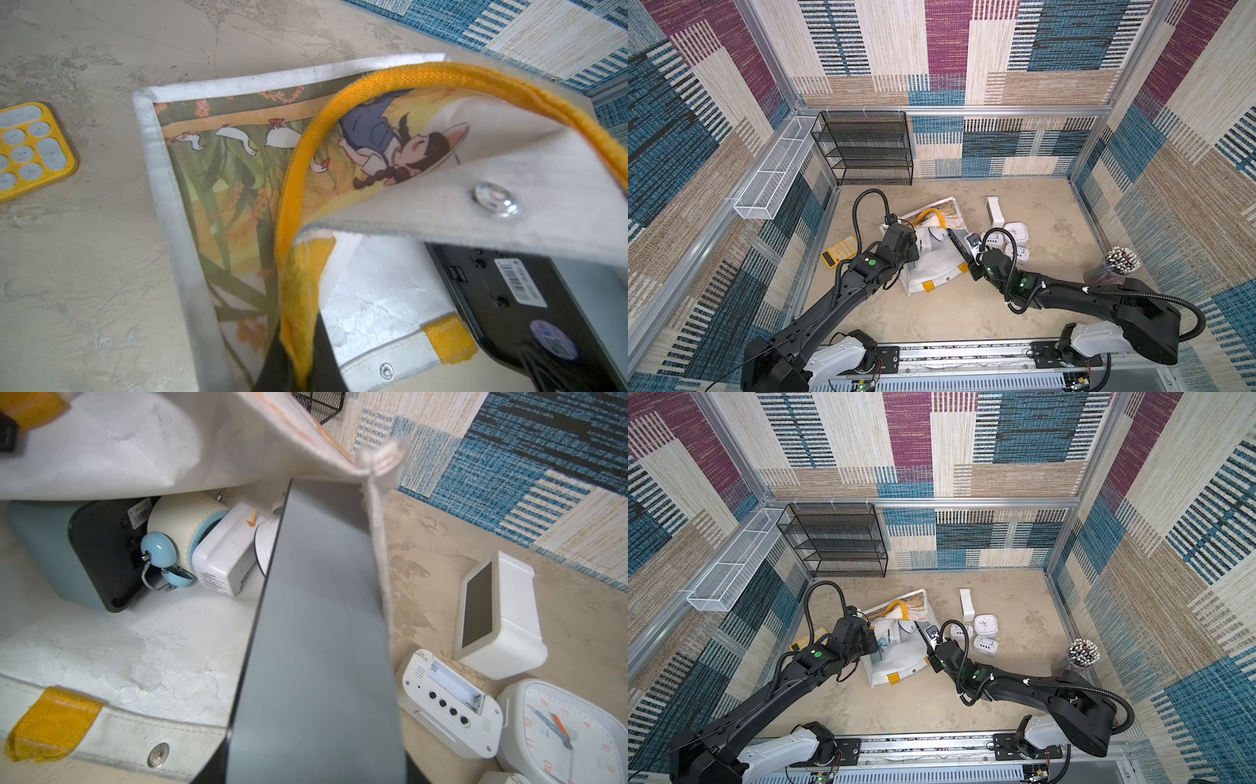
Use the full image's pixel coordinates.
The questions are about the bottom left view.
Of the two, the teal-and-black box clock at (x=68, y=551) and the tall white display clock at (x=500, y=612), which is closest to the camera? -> the teal-and-black box clock
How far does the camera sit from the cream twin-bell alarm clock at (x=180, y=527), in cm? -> ~21.8 cm
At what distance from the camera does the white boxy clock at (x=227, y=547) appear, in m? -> ~0.229 m
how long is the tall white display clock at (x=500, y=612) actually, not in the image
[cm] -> ~14.0 cm
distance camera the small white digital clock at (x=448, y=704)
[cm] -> ~20.3 cm
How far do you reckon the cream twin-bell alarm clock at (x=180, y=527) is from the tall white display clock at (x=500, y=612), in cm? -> ~32.8 cm
